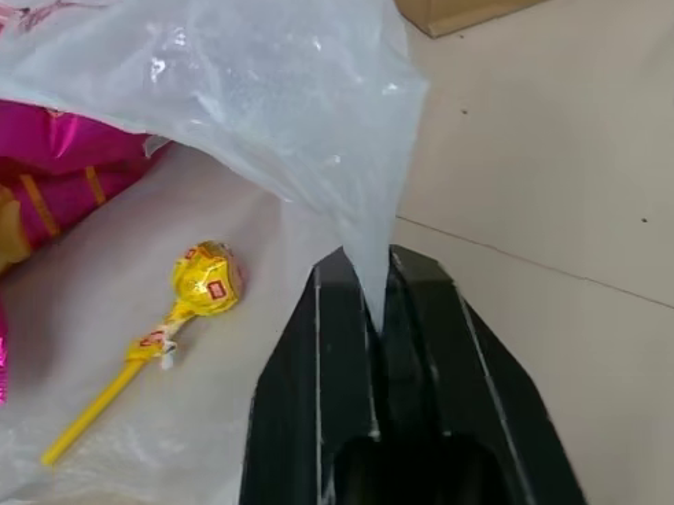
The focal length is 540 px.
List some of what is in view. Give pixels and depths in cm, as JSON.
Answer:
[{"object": "yellow-wrapped lollipop", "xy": [177, 312], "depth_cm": 16.7}]

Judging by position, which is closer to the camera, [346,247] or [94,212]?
[346,247]

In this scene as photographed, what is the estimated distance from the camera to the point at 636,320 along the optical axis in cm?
16.9

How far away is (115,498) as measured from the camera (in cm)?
14.8

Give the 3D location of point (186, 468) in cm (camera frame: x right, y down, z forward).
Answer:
(-4.2, 6.0, 15.2)

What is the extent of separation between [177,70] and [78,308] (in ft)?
0.389

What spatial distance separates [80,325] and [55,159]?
0.186 feet

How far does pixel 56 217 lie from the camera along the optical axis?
0.627ft

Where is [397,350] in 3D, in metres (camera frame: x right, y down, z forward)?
(0.007, 0.012, 0.066)

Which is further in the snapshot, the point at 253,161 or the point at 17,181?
the point at 17,181

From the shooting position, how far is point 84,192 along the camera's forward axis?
196mm

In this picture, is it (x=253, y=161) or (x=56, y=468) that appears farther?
(x=56, y=468)

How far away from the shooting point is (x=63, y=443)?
0.154 meters

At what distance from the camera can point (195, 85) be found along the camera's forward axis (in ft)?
0.315

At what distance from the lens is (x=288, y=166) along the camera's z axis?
8.8 cm

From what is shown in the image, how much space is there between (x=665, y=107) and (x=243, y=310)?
0.192 m

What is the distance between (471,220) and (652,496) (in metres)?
0.096

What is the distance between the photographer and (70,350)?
0.177 m
